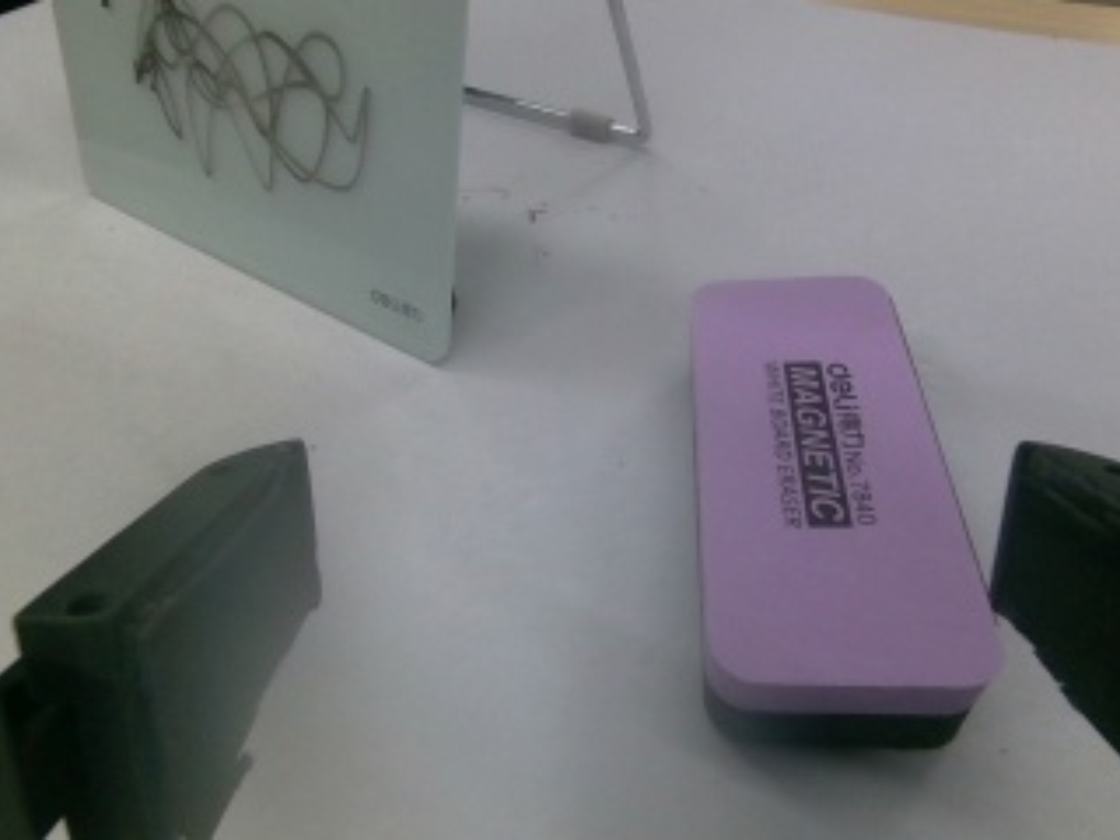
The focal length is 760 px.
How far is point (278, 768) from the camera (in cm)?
15.4
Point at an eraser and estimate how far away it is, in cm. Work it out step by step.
Position in the image: (848, 621)
Opposite edges: (702, 517), (957, 508)
Span in pixels = sqrt((957 - 702)^2 + (517 - 508)^2) = 255 px
Actual span ≈ 4.9 cm
Depth = focal length * actual span / span in pixels = 760 * 4.9 / 255 = 14.6 cm
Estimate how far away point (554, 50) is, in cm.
37.3
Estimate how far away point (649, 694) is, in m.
0.157
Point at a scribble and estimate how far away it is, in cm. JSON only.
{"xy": [222, 68], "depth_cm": 24.0}
